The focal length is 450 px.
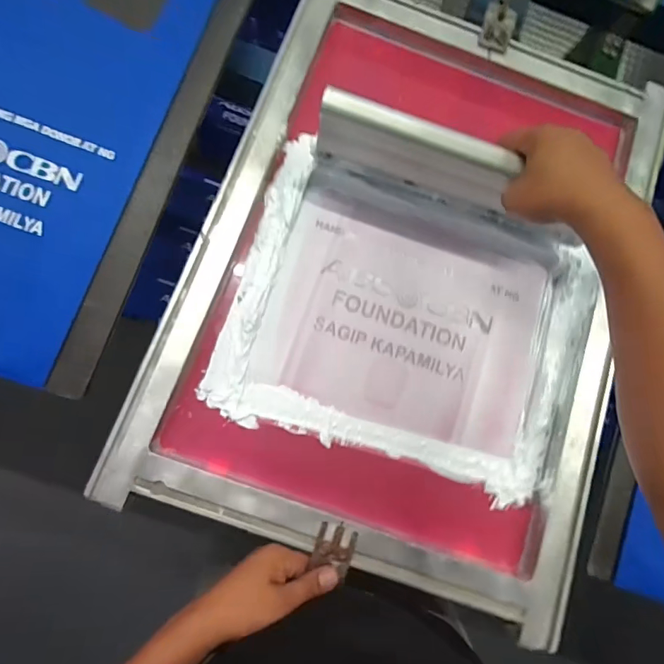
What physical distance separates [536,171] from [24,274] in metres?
0.54

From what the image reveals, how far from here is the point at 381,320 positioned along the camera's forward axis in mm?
505

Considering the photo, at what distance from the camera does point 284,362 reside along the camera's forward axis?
1.599 feet

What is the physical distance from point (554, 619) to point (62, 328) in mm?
603

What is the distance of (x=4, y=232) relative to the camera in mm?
507

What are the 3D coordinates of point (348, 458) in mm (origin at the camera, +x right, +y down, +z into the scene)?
(19, 147, 518)

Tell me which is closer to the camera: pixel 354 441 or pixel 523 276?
pixel 354 441

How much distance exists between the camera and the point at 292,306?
495 mm

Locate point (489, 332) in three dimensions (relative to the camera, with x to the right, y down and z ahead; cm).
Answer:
(18.2, 0.0, 51.9)

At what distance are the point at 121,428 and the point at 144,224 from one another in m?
0.24

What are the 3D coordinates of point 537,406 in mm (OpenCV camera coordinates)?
(231, 84, 503)

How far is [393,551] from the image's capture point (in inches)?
17.44

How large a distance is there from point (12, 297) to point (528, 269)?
59.2cm

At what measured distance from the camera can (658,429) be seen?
0.941 ft

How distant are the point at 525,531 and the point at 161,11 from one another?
74.3 centimetres

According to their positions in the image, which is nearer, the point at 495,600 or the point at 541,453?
the point at 495,600

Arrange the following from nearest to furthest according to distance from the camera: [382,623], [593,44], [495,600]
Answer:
[382,623]
[495,600]
[593,44]

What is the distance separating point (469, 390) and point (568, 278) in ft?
0.59

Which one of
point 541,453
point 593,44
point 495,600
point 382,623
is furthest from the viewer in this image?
point 593,44

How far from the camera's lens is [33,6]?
0.54 metres

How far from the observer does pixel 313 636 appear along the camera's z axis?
368 mm

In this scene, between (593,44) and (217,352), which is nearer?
(217,352)

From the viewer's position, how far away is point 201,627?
36.7 centimetres
